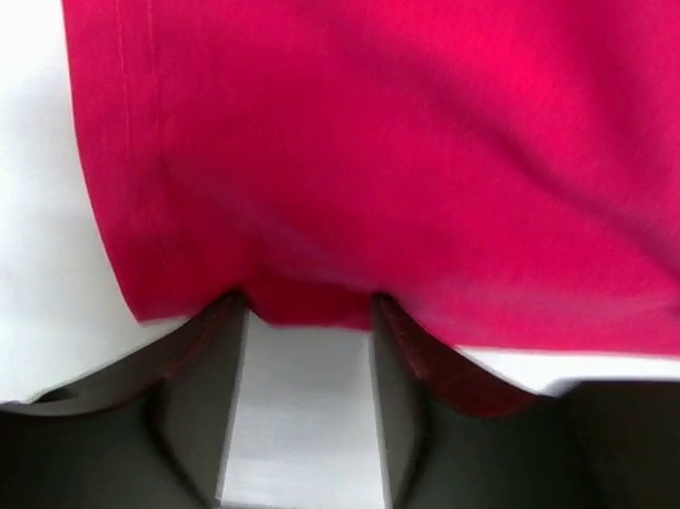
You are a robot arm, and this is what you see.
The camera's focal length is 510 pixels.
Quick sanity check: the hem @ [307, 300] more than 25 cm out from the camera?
No.
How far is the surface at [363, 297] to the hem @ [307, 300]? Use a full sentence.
The 3D distance between the surface at [363, 297] and the hem @ [307, 300] comes to 1.7 cm.
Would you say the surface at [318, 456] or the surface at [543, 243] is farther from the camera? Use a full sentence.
Given the surface at [318, 456] and the surface at [543, 243], the farther one from the lens is the surface at [318, 456].
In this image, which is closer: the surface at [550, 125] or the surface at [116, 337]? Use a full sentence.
Between the surface at [550, 125] and the surface at [116, 337], the one that comes first in depth is the surface at [550, 125].
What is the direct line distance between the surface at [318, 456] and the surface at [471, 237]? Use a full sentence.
The surface at [471, 237] lies at a distance from the surface at [318, 456] of about 10.1 cm.
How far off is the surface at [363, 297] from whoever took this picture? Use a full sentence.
The estimated depth of the surface at [363, 297] from the camera is 14.8 cm.
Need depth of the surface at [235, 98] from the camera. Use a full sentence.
From the viewpoint of this photo, the surface at [235, 98] is 11.8 cm away.
